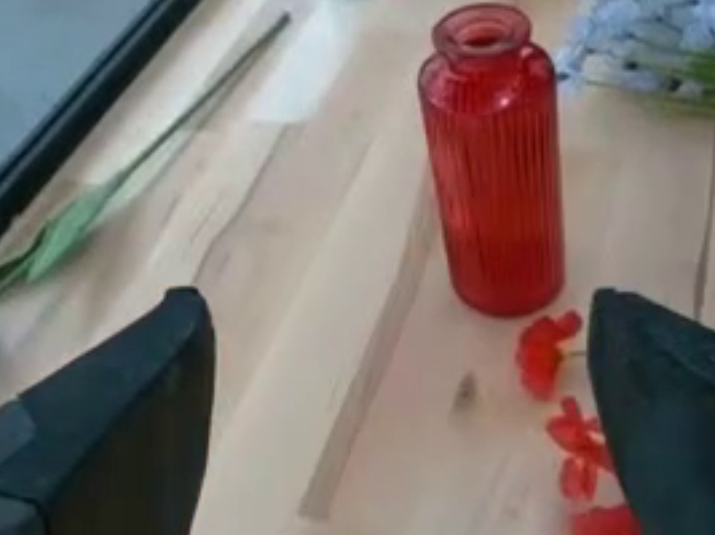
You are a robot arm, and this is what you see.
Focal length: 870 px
Prompt: Along the viewing direction, how far away is the red vase at x=494, y=161?
Response: Around 315 mm.

Prompt: What would you say the width of the red vase at x=494, y=161 is?
Response: 47 mm wide.

